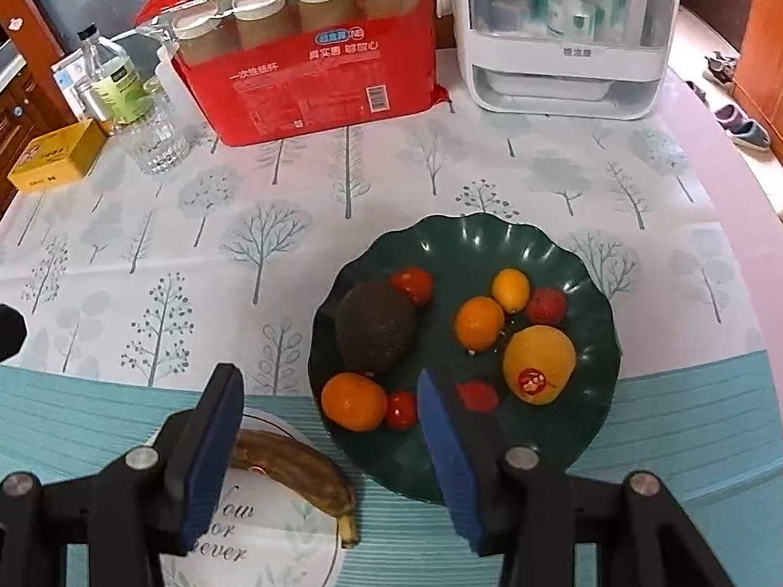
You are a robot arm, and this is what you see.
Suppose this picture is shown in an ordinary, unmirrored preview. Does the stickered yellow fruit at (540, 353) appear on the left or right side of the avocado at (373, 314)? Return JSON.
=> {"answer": "right"}
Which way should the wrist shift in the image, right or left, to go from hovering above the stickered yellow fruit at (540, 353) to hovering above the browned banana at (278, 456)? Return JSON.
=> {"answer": "left"}
